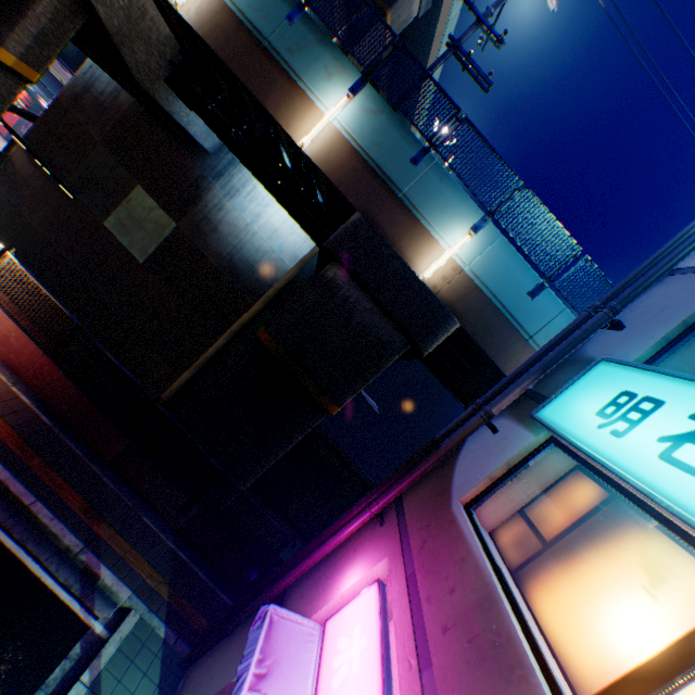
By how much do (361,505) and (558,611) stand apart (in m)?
3.57

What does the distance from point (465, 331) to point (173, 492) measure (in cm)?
923

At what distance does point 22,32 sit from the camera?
31.5 feet

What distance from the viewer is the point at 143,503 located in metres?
8.99

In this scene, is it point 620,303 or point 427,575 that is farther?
point 620,303

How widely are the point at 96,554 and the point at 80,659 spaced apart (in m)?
1.76

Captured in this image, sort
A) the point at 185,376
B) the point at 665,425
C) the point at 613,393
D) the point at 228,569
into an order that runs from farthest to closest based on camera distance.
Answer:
1. the point at 185,376
2. the point at 228,569
3. the point at 613,393
4. the point at 665,425

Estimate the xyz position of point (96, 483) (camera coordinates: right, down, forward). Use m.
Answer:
(-6.09, 3.30, 8.41)

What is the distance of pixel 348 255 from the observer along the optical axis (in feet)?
31.0

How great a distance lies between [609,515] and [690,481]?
4.36ft

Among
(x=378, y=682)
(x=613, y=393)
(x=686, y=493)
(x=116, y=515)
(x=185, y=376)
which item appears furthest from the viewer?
(x=185, y=376)

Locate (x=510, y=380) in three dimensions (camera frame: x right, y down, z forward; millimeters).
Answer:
(2881, 584, 6125)

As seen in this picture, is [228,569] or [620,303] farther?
[228,569]

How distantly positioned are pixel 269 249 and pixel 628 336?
672 inches

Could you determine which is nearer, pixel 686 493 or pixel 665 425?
pixel 686 493

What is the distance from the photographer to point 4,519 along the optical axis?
6.72 m

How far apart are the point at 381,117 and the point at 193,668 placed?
13808 millimetres

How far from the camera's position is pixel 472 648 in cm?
323

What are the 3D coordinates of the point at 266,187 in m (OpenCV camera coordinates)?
(-3.14, -6.22, 13.49)

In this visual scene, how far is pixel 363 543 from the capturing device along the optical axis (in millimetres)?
6070

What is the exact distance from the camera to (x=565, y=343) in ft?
18.5

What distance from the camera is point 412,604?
13.7 feet

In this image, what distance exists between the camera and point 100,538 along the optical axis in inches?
300
